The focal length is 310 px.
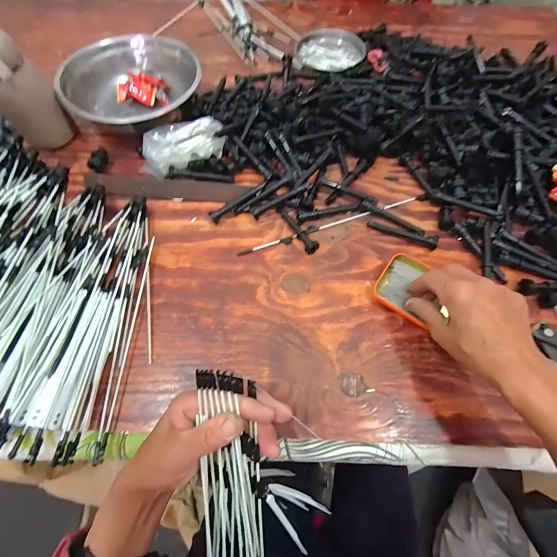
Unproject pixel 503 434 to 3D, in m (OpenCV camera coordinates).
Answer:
(0.241, 0.167, 0.331)

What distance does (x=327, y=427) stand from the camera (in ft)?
1.093

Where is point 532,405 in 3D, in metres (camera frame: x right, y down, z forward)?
(0.199, 0.100, 0.243)

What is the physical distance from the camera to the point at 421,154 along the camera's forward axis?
501 millimetres

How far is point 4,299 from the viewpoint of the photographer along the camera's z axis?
32.2 centimetres

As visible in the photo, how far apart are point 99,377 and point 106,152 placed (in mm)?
362

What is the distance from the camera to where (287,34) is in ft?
2.168

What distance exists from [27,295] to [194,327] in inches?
7.13

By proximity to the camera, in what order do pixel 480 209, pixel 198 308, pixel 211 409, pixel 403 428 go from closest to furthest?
1. pixel 211 409
2. pixel 403 428
3. pixel 198 308
4. pixel 480 209

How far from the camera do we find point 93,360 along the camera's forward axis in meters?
0.341

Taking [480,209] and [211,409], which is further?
[480,209]

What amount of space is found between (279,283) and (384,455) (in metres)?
0.229

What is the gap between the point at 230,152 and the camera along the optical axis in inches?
18.85

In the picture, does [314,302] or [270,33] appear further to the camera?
[270,33]

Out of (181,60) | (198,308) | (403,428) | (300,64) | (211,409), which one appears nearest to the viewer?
(211,409)

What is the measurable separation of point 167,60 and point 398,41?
18.40 inches

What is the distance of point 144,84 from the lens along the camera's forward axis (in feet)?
1.826

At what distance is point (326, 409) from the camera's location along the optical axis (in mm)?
339

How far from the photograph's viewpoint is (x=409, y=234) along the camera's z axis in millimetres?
438

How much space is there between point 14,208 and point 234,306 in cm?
25.6

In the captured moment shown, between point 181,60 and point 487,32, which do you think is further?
point 487,32

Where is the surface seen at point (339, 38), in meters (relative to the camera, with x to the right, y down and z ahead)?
(0.126, -0.492, 0.636)

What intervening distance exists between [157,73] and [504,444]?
0.763 metres
